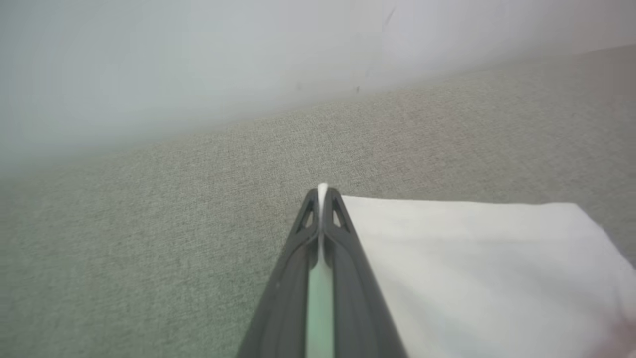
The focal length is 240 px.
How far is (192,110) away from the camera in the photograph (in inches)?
12.12

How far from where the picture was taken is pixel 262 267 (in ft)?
0.40

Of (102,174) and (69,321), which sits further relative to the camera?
(102,174)

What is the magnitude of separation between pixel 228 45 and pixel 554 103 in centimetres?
33.8

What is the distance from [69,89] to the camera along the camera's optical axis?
0.24 metres

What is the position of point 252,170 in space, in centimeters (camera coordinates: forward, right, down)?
(16.4, -4.4, -1.2)

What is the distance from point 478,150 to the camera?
0.588 ft

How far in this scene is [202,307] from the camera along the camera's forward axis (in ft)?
0.36

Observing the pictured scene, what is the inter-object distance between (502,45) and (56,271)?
0.57 m

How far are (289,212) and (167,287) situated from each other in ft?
0.23

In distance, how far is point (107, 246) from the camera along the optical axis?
0.419 ft

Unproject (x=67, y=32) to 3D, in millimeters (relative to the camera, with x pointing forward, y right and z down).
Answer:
(209, -232, -145)

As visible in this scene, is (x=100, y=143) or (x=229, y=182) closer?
(x=229, y=182)

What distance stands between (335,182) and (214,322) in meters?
0.10

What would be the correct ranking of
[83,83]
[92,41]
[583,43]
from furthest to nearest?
[583,43] > [83,83] > [92,41]

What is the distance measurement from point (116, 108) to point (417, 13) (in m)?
0.39

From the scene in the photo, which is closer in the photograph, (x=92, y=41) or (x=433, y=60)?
(x=92, y=41)

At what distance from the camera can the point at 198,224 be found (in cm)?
13.6

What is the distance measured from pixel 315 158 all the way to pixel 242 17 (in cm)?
19.0

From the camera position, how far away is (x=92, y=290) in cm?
11.3

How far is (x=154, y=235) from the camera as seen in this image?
132mm

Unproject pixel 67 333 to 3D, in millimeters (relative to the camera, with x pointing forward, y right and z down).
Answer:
(102, -113, 66)

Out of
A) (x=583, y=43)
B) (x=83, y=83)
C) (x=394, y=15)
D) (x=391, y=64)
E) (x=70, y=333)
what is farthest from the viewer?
(x=583, y=43)
